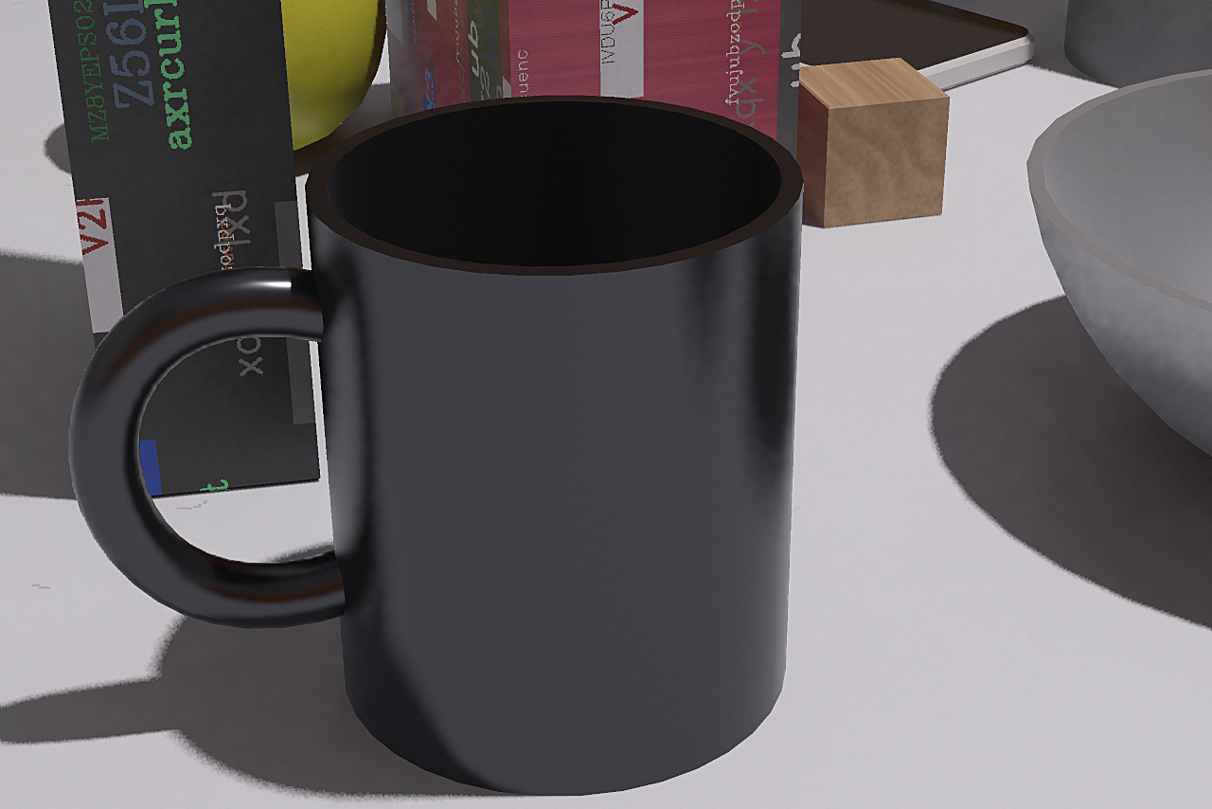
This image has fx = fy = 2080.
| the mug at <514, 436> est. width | 0.103 m |
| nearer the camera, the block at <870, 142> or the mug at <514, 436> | the mug |
